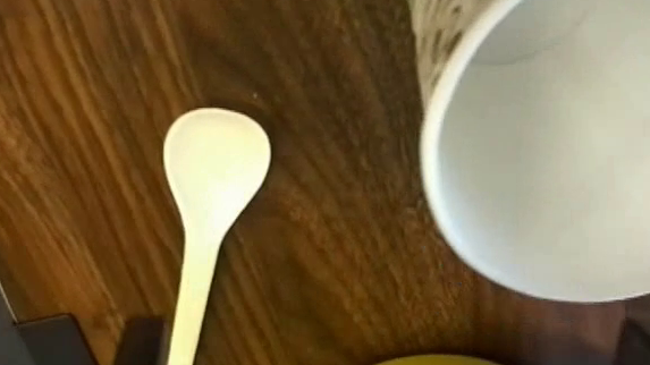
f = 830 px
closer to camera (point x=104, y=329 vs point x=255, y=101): Point x=255, y=101
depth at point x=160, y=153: 30.3cm
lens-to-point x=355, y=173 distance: 31.5cm
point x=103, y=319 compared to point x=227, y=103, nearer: Point x=227, y=103
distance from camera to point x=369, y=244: 33.2cm
